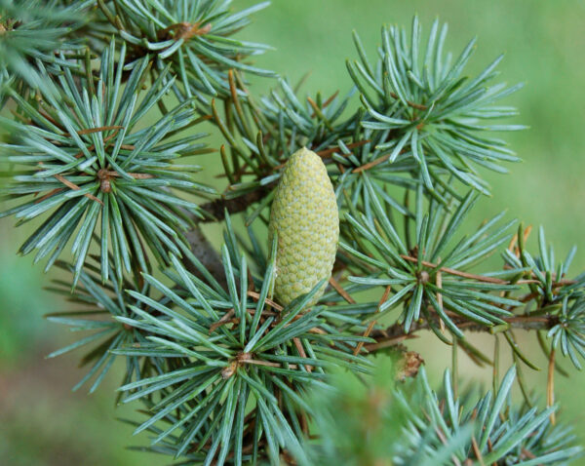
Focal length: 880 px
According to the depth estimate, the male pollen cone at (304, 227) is 19.8 cm from the camera.
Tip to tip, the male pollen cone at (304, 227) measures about 3.5 cm.
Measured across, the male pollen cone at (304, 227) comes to 1.6 cm.
